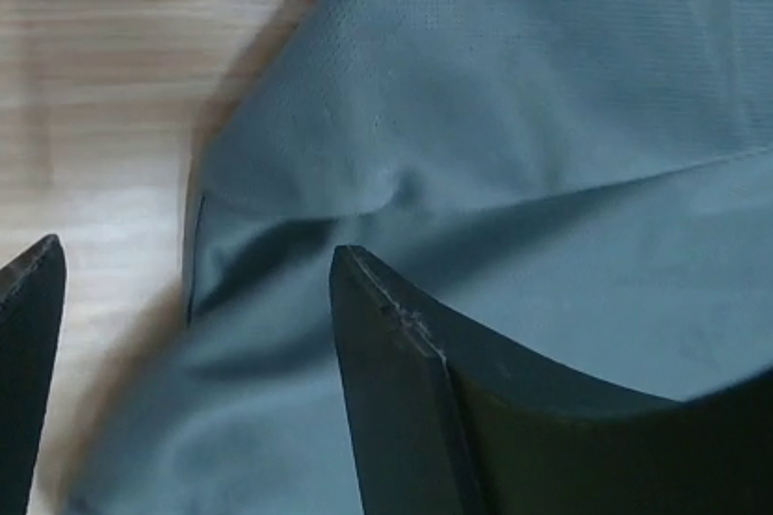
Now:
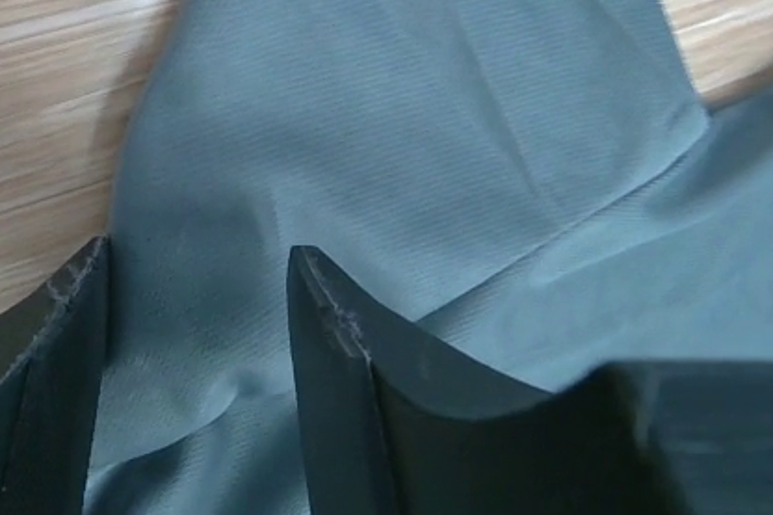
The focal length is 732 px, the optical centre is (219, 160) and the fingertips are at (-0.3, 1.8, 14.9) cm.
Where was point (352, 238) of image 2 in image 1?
[547, 86]
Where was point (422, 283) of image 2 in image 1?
[597, 156]
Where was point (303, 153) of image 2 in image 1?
out of view
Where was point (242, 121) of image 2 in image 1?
out of view
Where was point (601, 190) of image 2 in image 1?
out of view
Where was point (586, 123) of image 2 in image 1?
out of view
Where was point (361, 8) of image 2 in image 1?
out of view
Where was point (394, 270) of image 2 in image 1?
[575, 133]
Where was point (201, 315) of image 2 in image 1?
[392, 101]
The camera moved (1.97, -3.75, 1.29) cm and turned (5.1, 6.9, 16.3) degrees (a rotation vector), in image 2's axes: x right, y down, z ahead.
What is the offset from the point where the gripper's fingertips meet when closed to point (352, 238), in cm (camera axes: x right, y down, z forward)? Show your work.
In image 1: (547, 86)
Lens distortion: small
Without the rotation = (547, 86) rotated by (-5.1, -6.9, -16.3) degrees = (422, 80)
Shift in y = 80 - 238 = -158 px
Pixels from centre = 80 - 160 = -80 px
Depth = (focal length * move down - pixels from centre * move ahead) / shift = (732 * (-3.75) - (-80) * 1.29) / (-158) = (-2745 - (-103.2)) / (-158) = -2641.8 / (-158) = 16.7 cm
Right of the camera = (x - centre x) * depth / focal length = (352 - 219) * 16.7 / 732 = 3.0 cm
Down from the camera = (y - centre y) * depth / focal length = (238 - 160) * 16.7 / 732 = 1.8 cm
From the fingertips = (right, down, depth) - fingertips = (3.0, 1.8, 16.7) - (-0.3, 1.8, 14.9) = (3.3, 0.0, 1.8) cm
Would the fingertips close on that exact spot? maybe
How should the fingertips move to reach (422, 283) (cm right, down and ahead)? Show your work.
In image 1: (597, 156)
Lens distortion: small
Without the rotation = (597, 156) rotated by (-5.1, -6.9, -16.3) degrees = (485, 131)
Shift in y = 131 - 283 = -152 px
Pixels from centre = 131 - 160 = -29 px
Depth = (focal length * move down - pixels from centre * move ahead) / shift = (732 * (-3.75) - (-29) * 1.29) / (-152) = (-2745 - (-37.41)) / (-152) = -2707.59 / (-152) = 17.8 cm
Right of the camera = (x - centre x) * depth / focal length = (422 - 219) * 17.8 / 732 = 4.9 cm
Down from the camera = (y - centre y) * depth / focal length = (283 - 160) * 17.8 / 732 = 3.0 cm
From the fingertips = (right, down, depth) - fingertips = (4.9, 3.0, 17.8) - (-0.3, 1.8, 14.9) = (5.2, 1.2, 2.9) cm
Would the fingertips close on that exact spot? no
